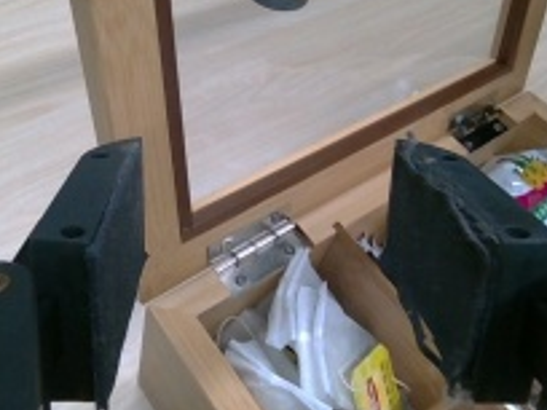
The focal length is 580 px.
**Please determine how far apart point [309, 338] and point [60, 62] are. In mm, please. Just the number.**
251

**I'd like the distance from the camera to point [285, 183]. In mm, please. Just the number.**
218

**Point [481, 408] closer than 300 mm to the lens? True or false?**
true

**Which has the larger distance to the camera, point [60, 62] or point [17, 205]?**
point [60, 62]

**Point [309, 338] — depth? In mm, please. Just the number.**
201

